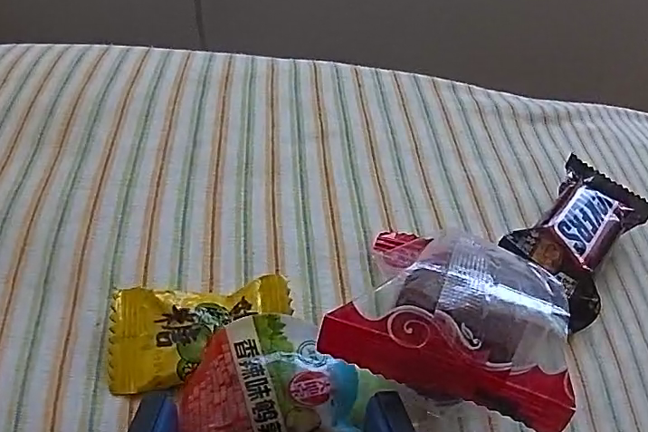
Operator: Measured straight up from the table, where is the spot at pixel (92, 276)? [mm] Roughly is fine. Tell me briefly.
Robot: It's 0 mm up.
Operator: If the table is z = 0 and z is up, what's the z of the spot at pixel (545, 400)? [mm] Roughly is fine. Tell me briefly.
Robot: Its height is 39 mm.
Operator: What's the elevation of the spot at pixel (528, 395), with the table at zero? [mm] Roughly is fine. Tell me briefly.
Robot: It's 39 mm up.
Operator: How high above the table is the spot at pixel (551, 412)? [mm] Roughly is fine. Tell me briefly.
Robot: Its height is 38 mm.
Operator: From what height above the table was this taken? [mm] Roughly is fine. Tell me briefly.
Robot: It's 124 mm up.
